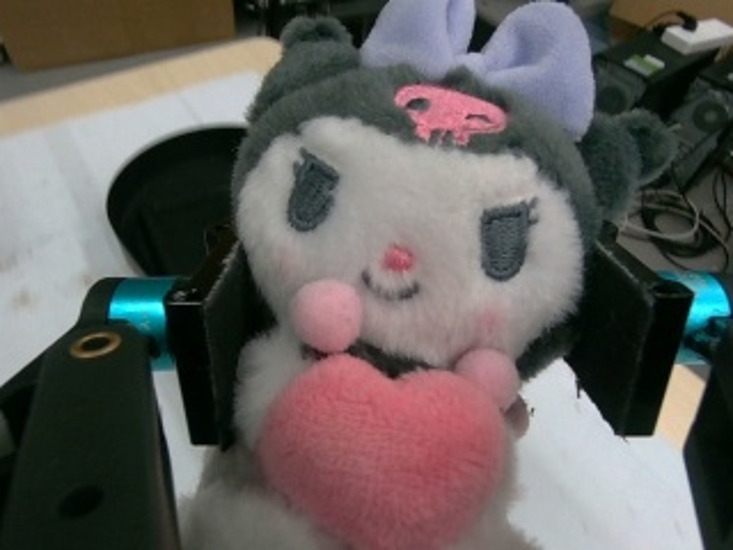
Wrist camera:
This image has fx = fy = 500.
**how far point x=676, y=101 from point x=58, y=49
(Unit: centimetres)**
190.2

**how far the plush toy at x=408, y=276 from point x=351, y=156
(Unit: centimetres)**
2.1

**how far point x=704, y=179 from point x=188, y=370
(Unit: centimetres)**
183.2

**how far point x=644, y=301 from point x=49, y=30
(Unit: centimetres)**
200.3

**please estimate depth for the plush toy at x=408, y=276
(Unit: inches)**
3.1

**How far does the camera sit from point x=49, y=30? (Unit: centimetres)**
158.2

